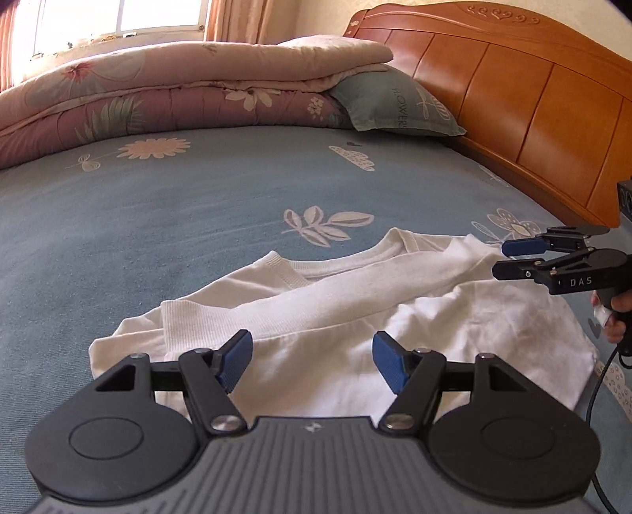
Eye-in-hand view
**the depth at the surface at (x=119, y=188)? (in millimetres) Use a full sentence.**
From the look of it, the surface at (x=119, y=188) is 343 mm from the camera.

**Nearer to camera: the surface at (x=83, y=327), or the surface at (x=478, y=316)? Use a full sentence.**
Comparing how far the surface at (x=83, y=327) and the surface at (x=478, y=316) are from the camera, the nearer is the surface at (x=83, y=327).

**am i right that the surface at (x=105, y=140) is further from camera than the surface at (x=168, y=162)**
yes

